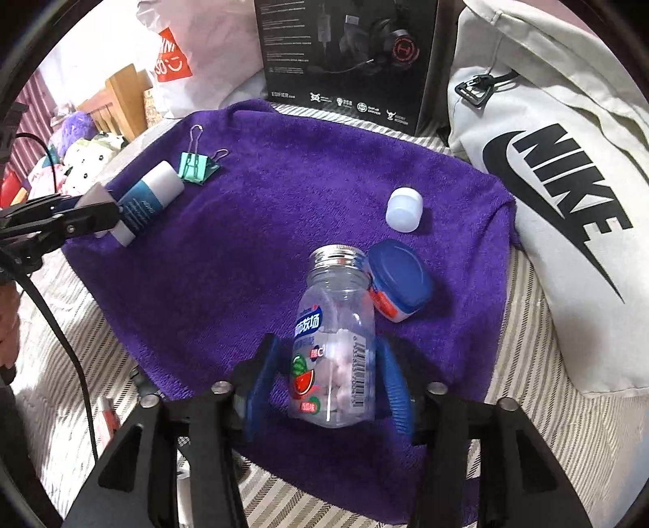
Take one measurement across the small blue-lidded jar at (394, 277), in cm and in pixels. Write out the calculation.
Actual size ≈ 3.7 cm
Edges: (376, 243), (414, 314)
Size in pixels = √((414 − 376)² + (314 − 243)²) = 81 px
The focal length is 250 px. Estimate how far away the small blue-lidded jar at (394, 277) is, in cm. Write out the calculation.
Distance from the camera = focal length × actual size ÷ size in pixels = 250 × 3.7 ÷ 81 = 11.4 cm
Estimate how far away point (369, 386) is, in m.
0.090
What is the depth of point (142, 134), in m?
0.294
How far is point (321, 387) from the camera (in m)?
0.085
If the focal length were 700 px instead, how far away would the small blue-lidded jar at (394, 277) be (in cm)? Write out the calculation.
Distance from the camera = focal length × actual size ÷ size in pixels = 700 × 3.7 ÷ 81 = 32.0 cm
